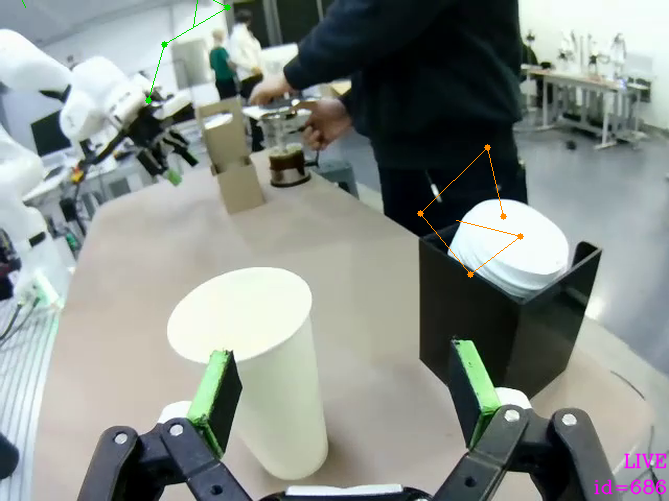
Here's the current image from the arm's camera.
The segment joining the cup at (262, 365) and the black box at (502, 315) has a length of 15.8 cm.
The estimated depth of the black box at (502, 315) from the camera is 23.8 cm.
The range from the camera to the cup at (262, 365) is 19.7 cm.
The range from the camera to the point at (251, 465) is 29.4 cm.
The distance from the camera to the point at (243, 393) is 20.7 cm.
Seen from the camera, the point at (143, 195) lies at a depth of 101.5 cm.
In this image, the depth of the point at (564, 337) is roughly 28.7 cm.
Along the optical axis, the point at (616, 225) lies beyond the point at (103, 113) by 155.2 cm.
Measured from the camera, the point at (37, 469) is 27.8 cm away.
